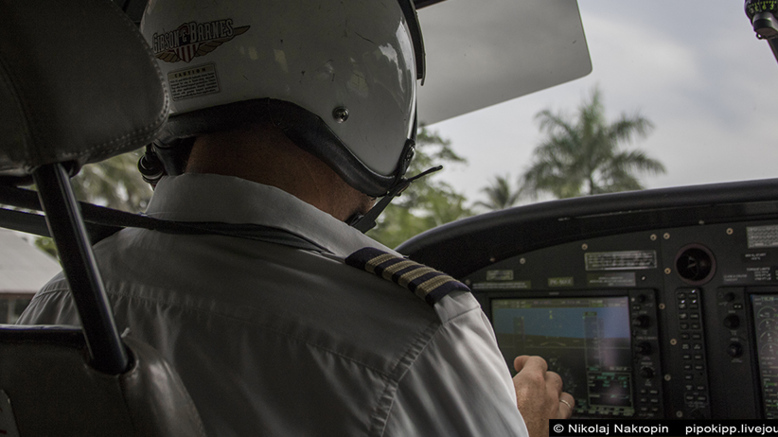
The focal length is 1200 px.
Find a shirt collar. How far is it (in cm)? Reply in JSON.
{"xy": [251, 210], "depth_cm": 95.1}
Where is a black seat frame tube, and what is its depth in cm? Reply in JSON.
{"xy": [80, 270], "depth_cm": 73.8}
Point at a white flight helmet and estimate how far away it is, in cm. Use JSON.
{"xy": [291, 44], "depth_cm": 104.3}
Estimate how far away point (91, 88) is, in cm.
74.3
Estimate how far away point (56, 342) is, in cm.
77.4
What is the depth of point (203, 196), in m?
0.96
